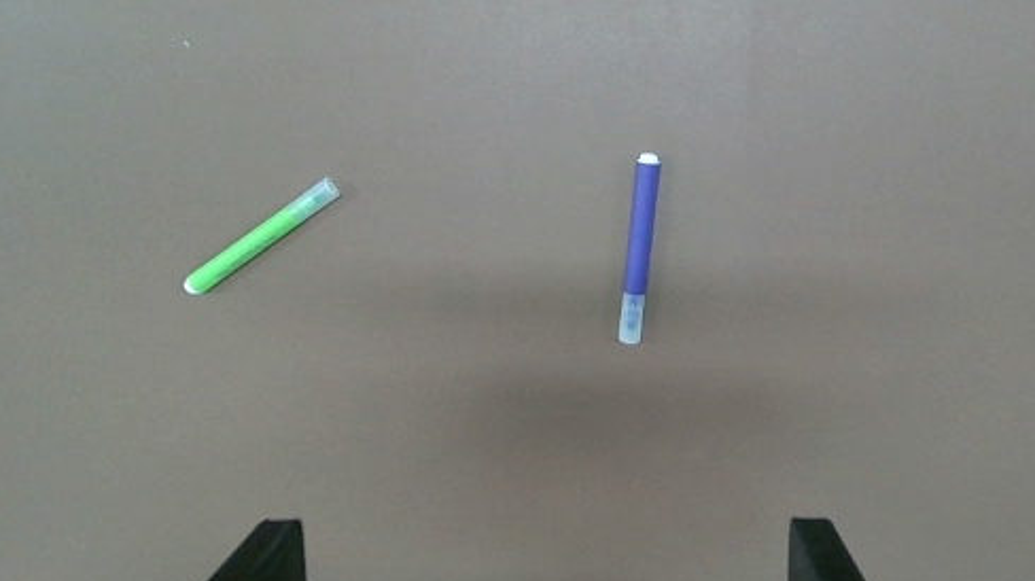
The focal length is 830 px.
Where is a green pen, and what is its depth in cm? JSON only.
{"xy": [259, 238], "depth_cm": 57.9}
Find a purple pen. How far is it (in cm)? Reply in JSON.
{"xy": [637, 251], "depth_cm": 56.3}
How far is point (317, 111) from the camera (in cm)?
57.1
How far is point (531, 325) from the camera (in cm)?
58.6
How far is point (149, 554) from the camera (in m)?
0.63
